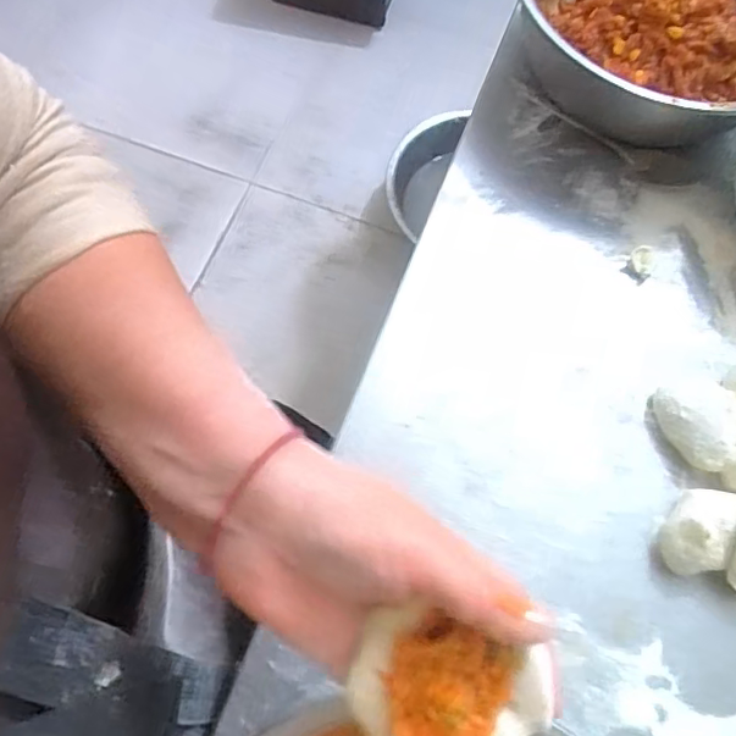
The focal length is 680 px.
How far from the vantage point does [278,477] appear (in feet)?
0.821

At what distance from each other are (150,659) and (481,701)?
0.152 m

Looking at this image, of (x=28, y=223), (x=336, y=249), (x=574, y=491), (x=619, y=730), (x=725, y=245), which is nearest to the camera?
(x=28, y=223)

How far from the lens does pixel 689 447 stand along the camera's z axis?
0.431 meters

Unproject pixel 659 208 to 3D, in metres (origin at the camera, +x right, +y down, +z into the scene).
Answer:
(0.224, -0.123, 0.509)

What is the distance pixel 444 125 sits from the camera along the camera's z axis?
1322 mm

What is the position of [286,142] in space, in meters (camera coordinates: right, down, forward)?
(-0.172, -0.477, 1.416)

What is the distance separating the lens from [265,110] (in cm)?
145.6

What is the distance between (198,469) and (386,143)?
1.239 metres

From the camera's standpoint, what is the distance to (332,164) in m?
1.402

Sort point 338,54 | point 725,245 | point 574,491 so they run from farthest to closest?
point 338,54 > point 725,245 > point 574,491

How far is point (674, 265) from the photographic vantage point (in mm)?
489

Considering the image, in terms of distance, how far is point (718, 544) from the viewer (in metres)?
0.397

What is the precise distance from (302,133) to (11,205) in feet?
3.991

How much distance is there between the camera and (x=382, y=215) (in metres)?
1.346

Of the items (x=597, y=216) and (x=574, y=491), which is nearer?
(x=574, y=491)

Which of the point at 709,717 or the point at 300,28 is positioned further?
the point at 300,28

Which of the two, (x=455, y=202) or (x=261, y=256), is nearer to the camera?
(x=455, y=202)

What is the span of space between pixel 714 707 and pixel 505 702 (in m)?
0.202

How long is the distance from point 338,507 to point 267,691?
7.57 inches

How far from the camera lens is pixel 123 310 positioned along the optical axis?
0.936 feet

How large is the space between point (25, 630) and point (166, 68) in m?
1.623

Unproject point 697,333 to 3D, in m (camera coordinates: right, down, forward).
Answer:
(0.232, -0.024, 0.472)
